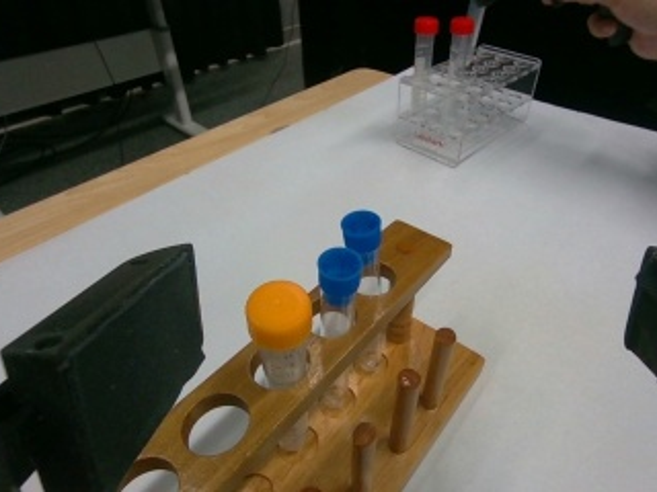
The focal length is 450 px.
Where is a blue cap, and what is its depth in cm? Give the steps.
Location: (339, 261)
Endpoints: (340, 249), (340, 304)
Apparent span = 304 - 249 = 55 px
Physical span ~ 2.1 cm
Distance from the camera = focal length * physical span / apparent span = 450 * 2.1 / 55 = 17.2 cm
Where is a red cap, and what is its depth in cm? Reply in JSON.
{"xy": [460, 23], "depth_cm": 40.7}
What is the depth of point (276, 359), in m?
0.147
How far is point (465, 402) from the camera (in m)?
0.254
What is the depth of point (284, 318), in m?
0.137
